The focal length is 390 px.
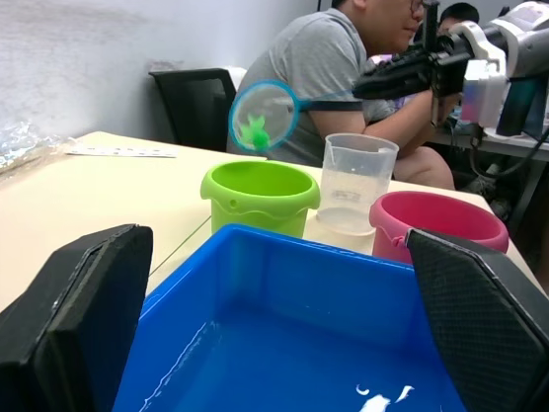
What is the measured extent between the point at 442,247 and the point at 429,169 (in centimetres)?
111.4

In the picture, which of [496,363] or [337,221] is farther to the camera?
[337,221]

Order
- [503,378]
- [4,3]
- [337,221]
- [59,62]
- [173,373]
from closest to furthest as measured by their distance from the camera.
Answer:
[503,378], [173,373], [337,221], [4,3], [59,62]

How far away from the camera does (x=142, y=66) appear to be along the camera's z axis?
105.4 cm

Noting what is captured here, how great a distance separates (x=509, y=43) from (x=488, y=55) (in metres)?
0.057

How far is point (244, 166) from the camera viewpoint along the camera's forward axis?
17.14 inches

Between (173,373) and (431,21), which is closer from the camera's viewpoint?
(173,373)

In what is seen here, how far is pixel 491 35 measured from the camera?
371 mm

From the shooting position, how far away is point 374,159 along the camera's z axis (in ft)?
1.551

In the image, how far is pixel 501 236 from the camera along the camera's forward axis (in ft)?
1.007

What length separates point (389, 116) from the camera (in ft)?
3.037

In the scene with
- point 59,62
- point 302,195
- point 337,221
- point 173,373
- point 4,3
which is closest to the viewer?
point 173,373

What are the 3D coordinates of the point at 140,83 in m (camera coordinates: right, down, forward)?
(-0.368, -0.333, 1.058)

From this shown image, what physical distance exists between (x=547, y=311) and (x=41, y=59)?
2.850 ft

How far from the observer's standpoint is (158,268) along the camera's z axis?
0.397 m

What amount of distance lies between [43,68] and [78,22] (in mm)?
146

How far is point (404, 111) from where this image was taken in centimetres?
89.2

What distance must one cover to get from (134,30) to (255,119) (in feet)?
2.569

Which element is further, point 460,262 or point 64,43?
point 64,43

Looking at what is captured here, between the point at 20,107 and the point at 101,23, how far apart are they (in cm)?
30.7

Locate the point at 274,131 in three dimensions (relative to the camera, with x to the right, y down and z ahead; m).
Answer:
(-0.001, -0.075, 0.400)

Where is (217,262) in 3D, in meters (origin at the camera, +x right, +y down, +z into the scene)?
(-0.043, 0.042, 0.288)

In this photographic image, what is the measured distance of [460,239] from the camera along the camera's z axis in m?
0.083
